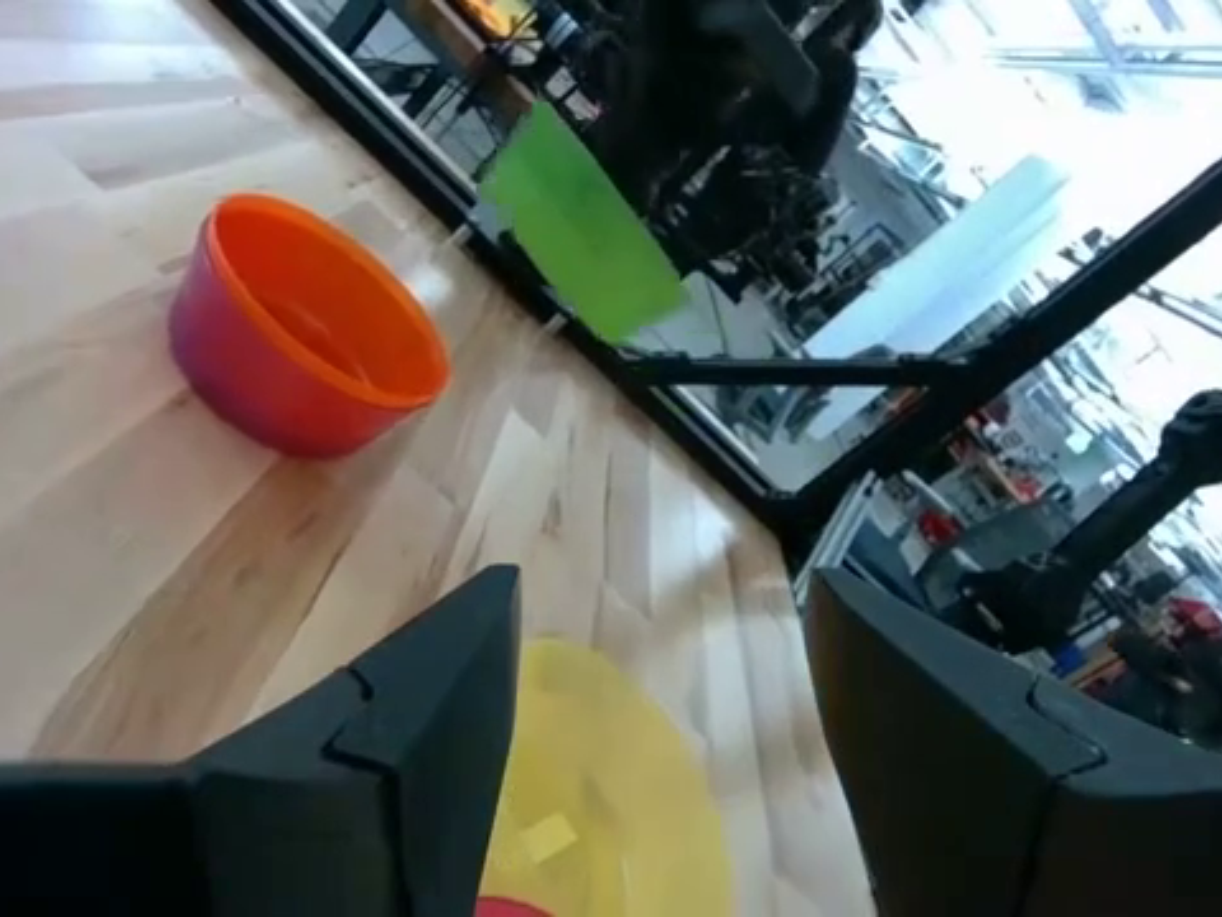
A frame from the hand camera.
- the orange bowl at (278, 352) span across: 10.1 centimetres
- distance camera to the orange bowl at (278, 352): 30.8 centimetres
